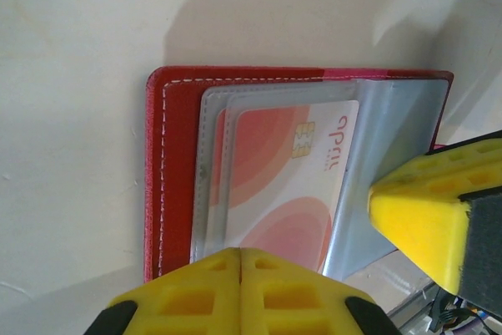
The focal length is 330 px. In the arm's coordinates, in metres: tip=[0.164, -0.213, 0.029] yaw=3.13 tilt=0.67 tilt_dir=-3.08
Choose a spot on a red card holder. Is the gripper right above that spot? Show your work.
Red card holder: pixel (174, 88)
Where the gripper would land: (222, 247)
Error right in the image ≈ -0.011 m
Error up in the image ≈ 0.051 m
Image right, in the arm's axes = (cos(yaw), sin(yaw)) = (cos(3.13), sin(3.13)) = (-1.000, 0.012)
Image up, in the arm's axes = (-sin(yaw), cos(yaw)) = (-0.012, -1.000)
Move = error right × image right + error up × image up = -0.011 × (-1.000, 0.012) + 0.051 × (-0.012, -1.000) = (0.010, -0.051) m
Target = tip + move = (0.164, -0.213) + (0.010, -0.051) = (0.174, -0.264) m
Length of the move = √(0.010² + (-0.051)²) = 0.052 m
Lined up (within 0.02 m)? 0.052 ≥ 0.02, so no
